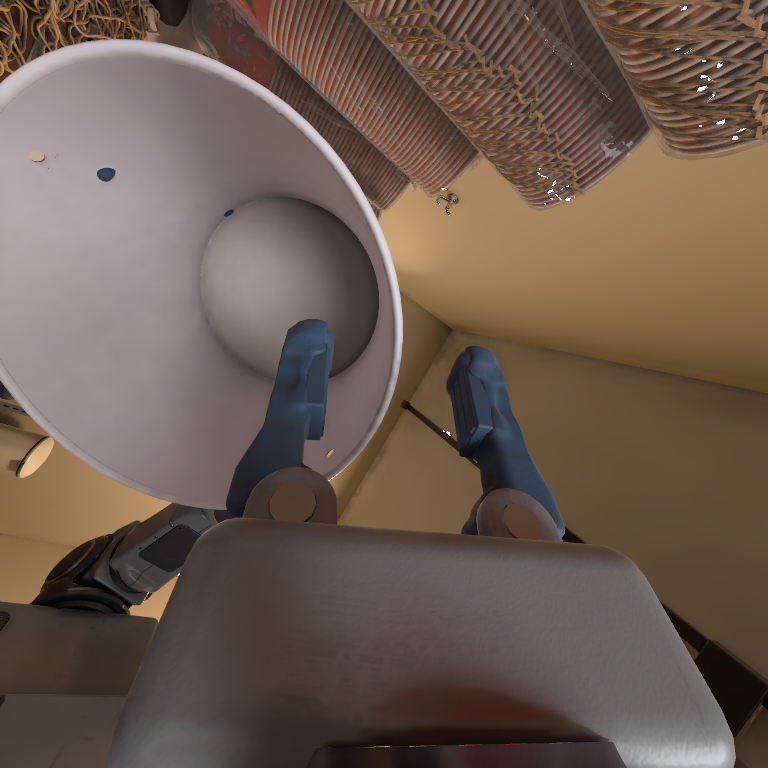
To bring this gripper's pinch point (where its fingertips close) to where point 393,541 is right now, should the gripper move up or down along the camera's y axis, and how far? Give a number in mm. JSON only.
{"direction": "down", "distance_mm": 33}

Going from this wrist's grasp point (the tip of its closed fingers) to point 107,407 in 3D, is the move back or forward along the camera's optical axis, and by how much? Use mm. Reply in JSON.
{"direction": "forward", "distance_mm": 45}

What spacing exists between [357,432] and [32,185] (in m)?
0.17

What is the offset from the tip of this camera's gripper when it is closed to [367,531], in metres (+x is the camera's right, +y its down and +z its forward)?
(-0.006, 0.033, -0.074)

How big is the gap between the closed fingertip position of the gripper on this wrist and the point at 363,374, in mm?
87

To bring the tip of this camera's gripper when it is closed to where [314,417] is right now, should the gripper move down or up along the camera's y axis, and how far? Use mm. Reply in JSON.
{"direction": "down", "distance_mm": 19}

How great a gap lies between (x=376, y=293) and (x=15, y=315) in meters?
0.19

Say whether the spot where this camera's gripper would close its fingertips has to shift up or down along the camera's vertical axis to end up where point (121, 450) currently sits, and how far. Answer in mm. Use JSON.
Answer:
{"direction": "down", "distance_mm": 44}

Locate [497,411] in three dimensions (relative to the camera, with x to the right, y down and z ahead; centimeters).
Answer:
(3.6, 0.9, 9.9)

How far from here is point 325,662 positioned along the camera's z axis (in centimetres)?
3.5

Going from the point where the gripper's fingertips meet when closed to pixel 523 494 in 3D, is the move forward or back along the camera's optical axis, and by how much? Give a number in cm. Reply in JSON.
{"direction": "back", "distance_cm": 4.7}

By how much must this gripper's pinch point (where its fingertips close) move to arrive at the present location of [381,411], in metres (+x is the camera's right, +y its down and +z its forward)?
(-0.005, 0.021, 0.008)

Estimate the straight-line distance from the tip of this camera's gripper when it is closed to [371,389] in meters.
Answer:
0.05

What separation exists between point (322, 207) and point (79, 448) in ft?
0.65

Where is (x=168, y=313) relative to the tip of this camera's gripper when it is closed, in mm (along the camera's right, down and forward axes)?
(-153, -39, 95)

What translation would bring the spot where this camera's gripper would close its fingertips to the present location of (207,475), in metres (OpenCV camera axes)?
(-0.099, 0.060, 0.048)

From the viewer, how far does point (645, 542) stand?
1143 mm

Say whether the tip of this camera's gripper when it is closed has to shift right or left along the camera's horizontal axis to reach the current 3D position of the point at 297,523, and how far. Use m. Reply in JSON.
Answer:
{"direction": "left", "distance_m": 0.017}

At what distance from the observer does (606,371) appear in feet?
5.05

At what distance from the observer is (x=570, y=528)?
4.465 ft
